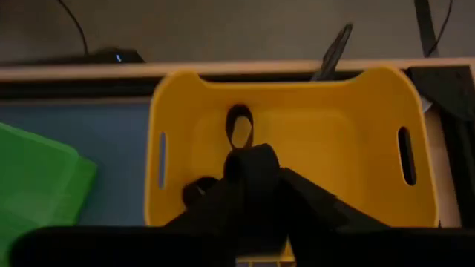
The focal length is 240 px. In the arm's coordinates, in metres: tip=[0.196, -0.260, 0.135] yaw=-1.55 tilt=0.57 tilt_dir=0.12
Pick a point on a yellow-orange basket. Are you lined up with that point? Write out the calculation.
Yellow-orange basket: pixel (335, 148)
Spot straight below the gripper: (262, 175)
Offset right in the image ≈ 0.079 m
Offset up in the image ≈ 0.033 m
Image right, in the arm's axes = (cos(yaw), sin(yaw)) = (cos(-1.55), sin(-1.55)) = (0.021, -1.000)
Image up, in the arm's axes = (-sin(yaw), cos(yaw)) = (1.000, 0.021)
Move = offset right × image right + offset up × image up = 0.079 × (0.021, -1.000) + 0.033 × (1.000, 0.021) = (0.035, -0.078) m
Goal = tip + move = (0.196, -0.260) + (0.035, -0.078) = (0.231, -0.338) m
Length of the move = √(0.035² + (-0.078)²) = 0.085 m
Lined up (within 0.02 m)? 0.085 ≥ 0.02, so no
